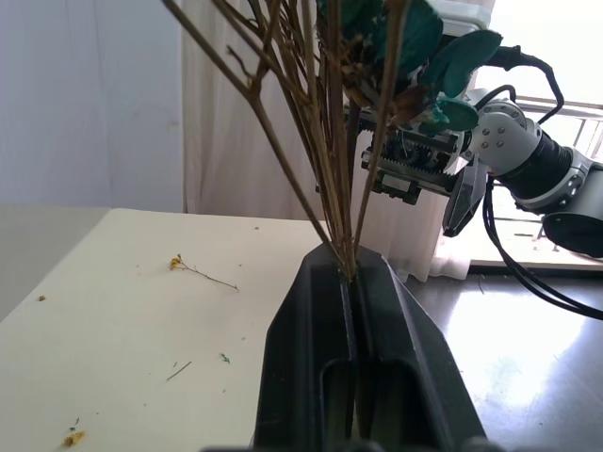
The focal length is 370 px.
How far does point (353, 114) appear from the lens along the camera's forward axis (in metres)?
0.08

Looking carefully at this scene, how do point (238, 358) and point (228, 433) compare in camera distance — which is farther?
point (238, 358)

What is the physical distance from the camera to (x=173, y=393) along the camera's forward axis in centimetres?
30.6

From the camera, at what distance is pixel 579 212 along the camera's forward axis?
30.3 cm

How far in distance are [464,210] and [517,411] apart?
139.0 centimetres

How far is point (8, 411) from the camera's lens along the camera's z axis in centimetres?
27.8

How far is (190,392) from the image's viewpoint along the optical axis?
1.012 ft

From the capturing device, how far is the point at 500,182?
1.056 feet

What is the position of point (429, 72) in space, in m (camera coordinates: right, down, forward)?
(0.032, -0.040, 0.092)

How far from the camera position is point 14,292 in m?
0.41

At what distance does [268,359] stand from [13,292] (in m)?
0.47

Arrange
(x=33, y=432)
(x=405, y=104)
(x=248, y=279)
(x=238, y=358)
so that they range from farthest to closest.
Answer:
(x=248, y=279), (x=238, y=358), (x=33, y=432), (x=405, y=104)

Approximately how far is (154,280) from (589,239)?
0.45 metres

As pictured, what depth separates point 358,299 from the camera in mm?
69

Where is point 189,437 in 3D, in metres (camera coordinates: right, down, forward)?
(-0.083, 0.155, 0.272)

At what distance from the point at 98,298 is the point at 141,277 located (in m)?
0.06

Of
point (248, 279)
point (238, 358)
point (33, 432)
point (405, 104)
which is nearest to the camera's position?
point (405, 104)

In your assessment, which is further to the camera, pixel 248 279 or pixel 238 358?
pixel 248 279

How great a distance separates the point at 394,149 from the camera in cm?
25.1

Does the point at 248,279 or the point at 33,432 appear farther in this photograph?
the point at 248,279

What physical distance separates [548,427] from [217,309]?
51.59 inches

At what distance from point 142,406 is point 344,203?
0.29 meters

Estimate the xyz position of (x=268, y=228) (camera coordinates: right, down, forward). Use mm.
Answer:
(-57, -1, 631)
